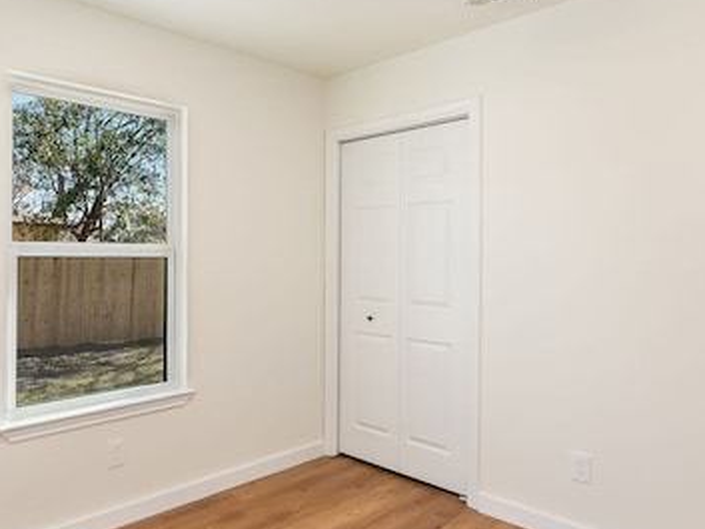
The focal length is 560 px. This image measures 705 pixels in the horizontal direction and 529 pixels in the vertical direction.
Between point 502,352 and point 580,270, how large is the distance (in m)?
0.55

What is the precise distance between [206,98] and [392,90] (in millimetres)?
1121

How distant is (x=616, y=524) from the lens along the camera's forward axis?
105 inches

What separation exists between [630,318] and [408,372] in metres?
1.26

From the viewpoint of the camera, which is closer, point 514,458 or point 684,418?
point 684,418

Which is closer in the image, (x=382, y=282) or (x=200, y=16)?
(x=200, y=16)

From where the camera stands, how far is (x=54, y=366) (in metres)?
2.48

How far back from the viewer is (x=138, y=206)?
281cm

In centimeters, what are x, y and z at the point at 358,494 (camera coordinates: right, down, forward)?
(1, 128, 317)

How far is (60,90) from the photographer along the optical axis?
242 centimetres

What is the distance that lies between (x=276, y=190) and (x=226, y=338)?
37.7 inches

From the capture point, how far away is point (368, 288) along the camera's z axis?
12.0 feet

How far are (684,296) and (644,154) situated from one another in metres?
0.61

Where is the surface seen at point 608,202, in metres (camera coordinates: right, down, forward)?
(1.11, -0.28, 2.70)

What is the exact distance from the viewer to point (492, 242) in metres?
3.04

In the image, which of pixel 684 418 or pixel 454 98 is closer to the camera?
pixel 684 418

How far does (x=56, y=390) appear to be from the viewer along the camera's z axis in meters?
2.49

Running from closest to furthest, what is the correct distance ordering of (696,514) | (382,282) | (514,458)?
(696,514), (514,458), (382,282)

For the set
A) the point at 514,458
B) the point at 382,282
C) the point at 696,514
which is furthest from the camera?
the point at 382,282

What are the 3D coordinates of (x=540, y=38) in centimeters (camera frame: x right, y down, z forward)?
(88, -109, 287)

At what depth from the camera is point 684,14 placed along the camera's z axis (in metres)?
2.51

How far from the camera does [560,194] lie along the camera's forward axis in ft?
9.29

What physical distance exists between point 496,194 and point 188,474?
2195 mm
